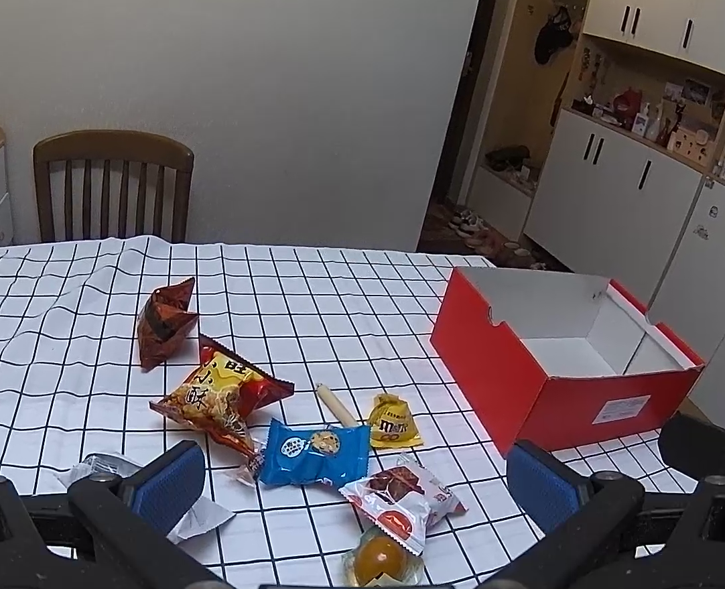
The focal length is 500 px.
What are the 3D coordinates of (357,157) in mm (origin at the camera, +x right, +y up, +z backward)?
(-14, 405, -1450)

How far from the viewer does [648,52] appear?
199.3 centimetres

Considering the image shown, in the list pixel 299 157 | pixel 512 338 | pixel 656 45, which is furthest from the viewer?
pixel 656 45

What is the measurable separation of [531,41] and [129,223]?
2.813 metres

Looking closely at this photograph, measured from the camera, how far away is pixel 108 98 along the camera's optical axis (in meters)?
1.096

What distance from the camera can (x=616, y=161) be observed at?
220.3 cm

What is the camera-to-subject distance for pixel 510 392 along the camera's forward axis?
471 mm

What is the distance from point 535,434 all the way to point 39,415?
0.478 metres

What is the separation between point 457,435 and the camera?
19.33 inches

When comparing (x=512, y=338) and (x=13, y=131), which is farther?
(x=13, y=131)

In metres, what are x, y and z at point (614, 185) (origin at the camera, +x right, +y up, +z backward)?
(1.245, 0.556, -2.224)

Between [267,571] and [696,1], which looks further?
[696,1]

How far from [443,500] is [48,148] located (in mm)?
1231

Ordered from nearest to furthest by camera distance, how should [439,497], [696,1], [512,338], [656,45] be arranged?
[439,497]
[512,338]
[696,1]
[656,45]

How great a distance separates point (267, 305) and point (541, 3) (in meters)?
3.150

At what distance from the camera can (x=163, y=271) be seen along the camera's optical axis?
0.649 metres

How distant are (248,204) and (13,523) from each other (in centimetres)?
139.5

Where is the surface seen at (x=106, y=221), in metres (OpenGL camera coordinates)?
(-0.693, 0.207, -1.228)

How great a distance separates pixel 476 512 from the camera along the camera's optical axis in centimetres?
40.6

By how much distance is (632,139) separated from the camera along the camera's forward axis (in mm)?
2103

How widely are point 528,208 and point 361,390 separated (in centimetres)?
258.6

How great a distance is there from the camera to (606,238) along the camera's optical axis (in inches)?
90.46
